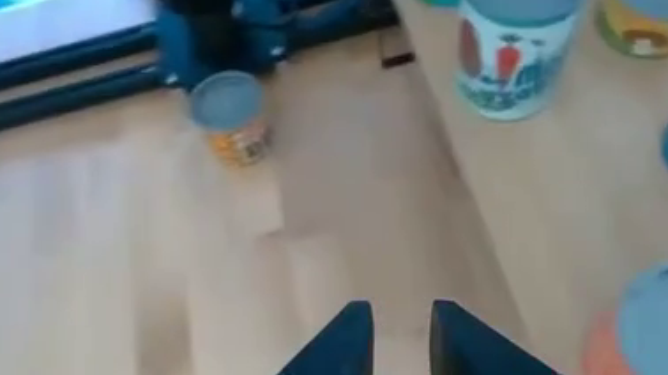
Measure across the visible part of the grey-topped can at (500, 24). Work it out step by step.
Actual size ≈ 5.6 cm
Edge pixels: (461, 22), (574, 28)
Apparent size = √((574 - 461)² + (28 - 22)²) = 113 px
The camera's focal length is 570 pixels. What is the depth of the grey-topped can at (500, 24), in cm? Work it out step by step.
Distance = focal length × actual size / apparent size = 570 × 5.6 / 113 = 28.2 cm
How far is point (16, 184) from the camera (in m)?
0.56
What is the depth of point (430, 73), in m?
0.37
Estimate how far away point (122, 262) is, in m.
0.51
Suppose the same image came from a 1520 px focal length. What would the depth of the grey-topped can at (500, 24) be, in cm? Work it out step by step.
Distance = focal length × actual size / apparent size = 1520 × 5.6 / 113 = 75.3 cm
